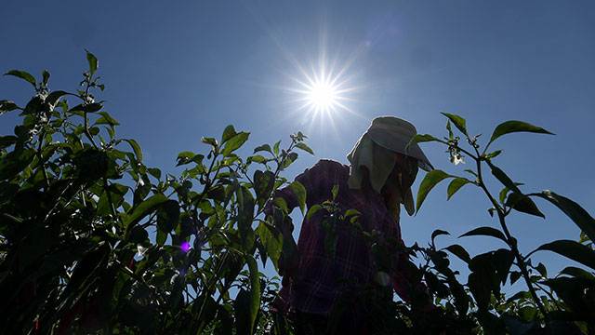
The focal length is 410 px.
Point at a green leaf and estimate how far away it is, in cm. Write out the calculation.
Location: (515, 128)
Endpoints: (492, 133), (554, 134)
Apparent size = sqrt((554 - 492)^2 + (134 - 133)^2) = 62 px
True size: about 9.9 cm
Distance from the camera = focal length * true size / apparent size = 410 * 9.9 / 62 = 65.5 cm
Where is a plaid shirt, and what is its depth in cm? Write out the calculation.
Location: (348, 243)
Endpoints: (327, 314), (344, 165)
Apparent size = sqrt((344 - 327)^2 + (314 - 165)^2) = 150 px
True size: about 46.3 cm
Distance from the camera = focal length * true size / apparent size = 410 * 46.3 / 150 = 126.6 cm
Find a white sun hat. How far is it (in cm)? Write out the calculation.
Location: (384, 155)
Endpoints: (388, 116), (395, 218)
Apparent size = sqrt((395 - 388)^2 + (218 - 116)^2) = 102 px
True size: about 37.0 cm
Distance from the camera = focal length * true size / apparent size = 410 * 37.0 / 102 = 148.7 cm
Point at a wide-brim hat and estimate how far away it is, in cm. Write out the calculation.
Location: (398, 138)
Endpoints: (372, 120), (433, 167)
Apparent size = sqrt((433 - 372)^2 + (167 - 120)^2) = 77 px
True size: about 29.0 cm
Distance from the camera = focal length * true size / apparent size = 410 * 29.0 / 77 = 154.4 cm
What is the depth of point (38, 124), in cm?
69.0
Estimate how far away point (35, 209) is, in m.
0.704
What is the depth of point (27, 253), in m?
0.629
